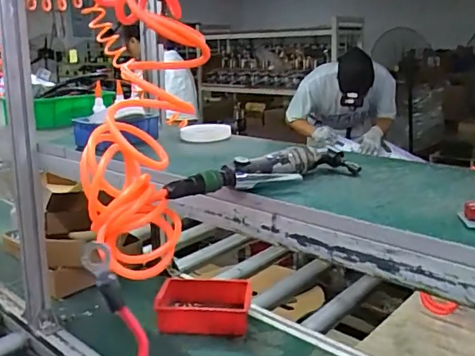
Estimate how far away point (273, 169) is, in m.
0.637
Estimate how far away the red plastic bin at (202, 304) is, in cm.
106.1
